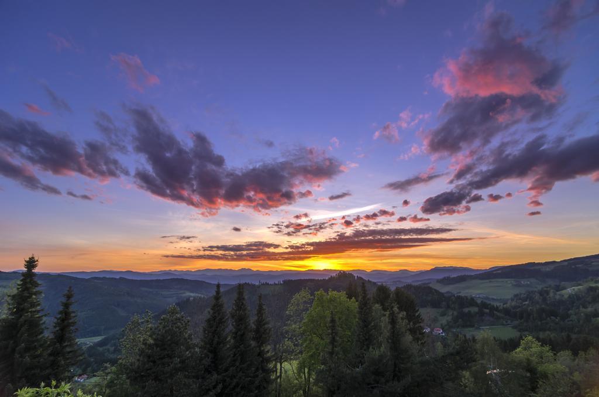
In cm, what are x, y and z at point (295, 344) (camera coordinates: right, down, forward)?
(-85, 2835, 5491)

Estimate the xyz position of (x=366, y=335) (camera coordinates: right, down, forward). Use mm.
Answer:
(9611, 19683, 40562)

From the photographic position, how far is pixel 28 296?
3281 centimetres

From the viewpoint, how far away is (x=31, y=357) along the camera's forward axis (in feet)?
102

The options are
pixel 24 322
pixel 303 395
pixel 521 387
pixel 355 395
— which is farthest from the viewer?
pixel 303 395

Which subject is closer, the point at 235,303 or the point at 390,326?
the point at 390,326

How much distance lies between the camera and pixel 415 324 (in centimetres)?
5994

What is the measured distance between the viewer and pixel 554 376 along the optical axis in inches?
1358

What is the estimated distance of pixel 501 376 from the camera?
1284 inches

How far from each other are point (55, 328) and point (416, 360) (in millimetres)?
41494

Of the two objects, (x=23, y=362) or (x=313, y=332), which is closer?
(x=23, y=362)

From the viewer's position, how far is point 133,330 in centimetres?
4341

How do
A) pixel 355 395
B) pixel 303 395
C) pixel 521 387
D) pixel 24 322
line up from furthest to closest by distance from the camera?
pixel 303 395, pixel 521 387, pixel 24 322, pixel 355 395

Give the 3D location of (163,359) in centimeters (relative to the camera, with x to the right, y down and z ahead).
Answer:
(-1524, 1799, 3167)

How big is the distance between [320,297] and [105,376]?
35.6 meters

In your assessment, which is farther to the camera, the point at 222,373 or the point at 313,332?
the point at 313,332

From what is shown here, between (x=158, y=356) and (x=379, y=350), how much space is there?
24.4m

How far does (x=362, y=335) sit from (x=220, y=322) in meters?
20.0

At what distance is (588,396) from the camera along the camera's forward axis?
22734 millimetres

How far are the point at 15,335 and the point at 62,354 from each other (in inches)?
206

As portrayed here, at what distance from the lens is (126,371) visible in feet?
101

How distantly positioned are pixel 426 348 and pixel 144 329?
44521mm

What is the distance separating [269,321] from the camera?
46.0m
